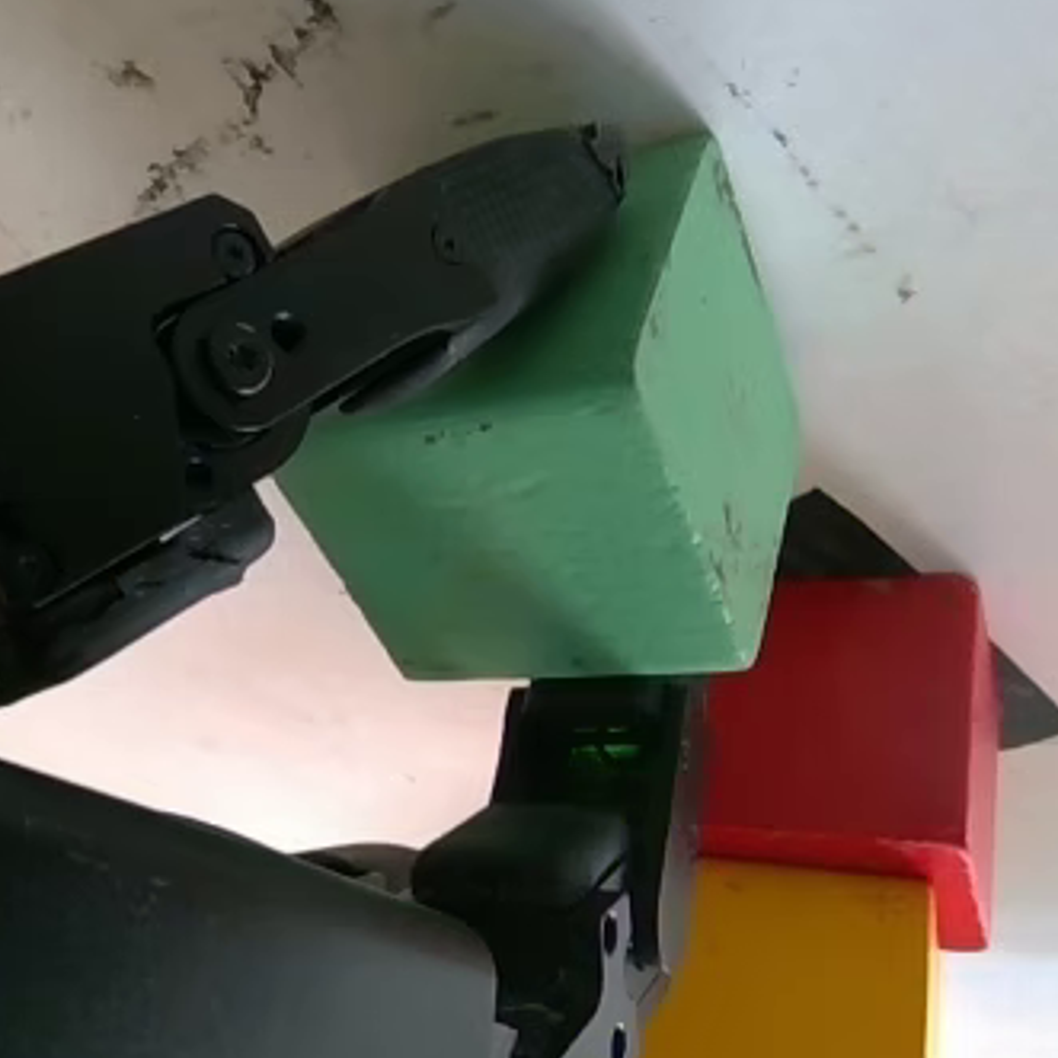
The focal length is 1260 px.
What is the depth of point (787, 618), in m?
0.21
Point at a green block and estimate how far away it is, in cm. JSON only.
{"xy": [567, 509], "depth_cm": 12.7}
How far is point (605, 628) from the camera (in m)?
0.14
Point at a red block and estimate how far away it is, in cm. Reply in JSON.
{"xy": [851, 746], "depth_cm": 19.6}
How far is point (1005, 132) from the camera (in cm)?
13.9
